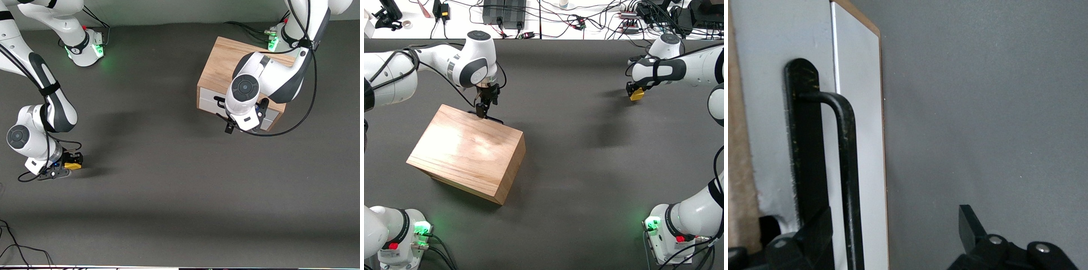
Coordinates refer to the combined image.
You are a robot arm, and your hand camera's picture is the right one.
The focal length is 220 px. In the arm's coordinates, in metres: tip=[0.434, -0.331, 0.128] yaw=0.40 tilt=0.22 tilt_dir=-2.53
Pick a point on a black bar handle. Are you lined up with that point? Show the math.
Black bar handle: pixel (846, 168)
Going straight down, the gripper lands at: (923, 169)
Error right in the image ≈ -0.021 m
Error up in the image ≈ 0.047 m
Image right, in the arm's axes = (cos(yaw), sin(yaw)) = (cos(0.40), sin(0.40)) = (0.921, 0.389)
Image up, in the arm's axes = (-sin(yaw), cos(yaw)) = (-0.389, 0.921)
Move = error right × image right + error up × image up = -0.021 × (0.921, 0.389) + 0.047 × (-0.389, 0.921) = (-0.038, 0.035) m
New position = tip + move = (0.434, -0.331) + (-0.038, 0.035) = (0.396, -0.296) m
Distance to move = √((-0.038)² + 0.035²) = 0.052 m
Lined up (within 0.02 m)? 0.052 ≥ 0.02, so no
